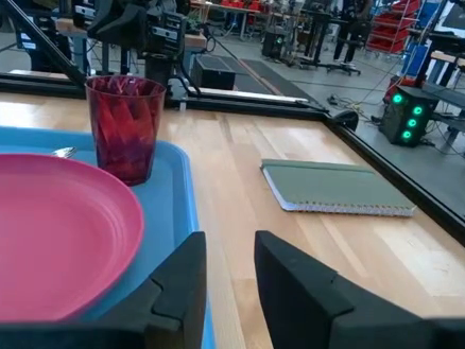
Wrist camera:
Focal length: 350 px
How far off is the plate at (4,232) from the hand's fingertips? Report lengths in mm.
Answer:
276 mm
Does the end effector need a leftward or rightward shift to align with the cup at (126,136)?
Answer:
left
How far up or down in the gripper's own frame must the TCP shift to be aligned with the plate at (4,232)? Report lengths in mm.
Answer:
down 88 mm
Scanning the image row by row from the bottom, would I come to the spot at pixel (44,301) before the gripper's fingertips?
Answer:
yes
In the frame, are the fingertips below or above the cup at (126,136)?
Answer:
below
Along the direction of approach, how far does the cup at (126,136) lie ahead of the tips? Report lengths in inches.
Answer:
11.0 in
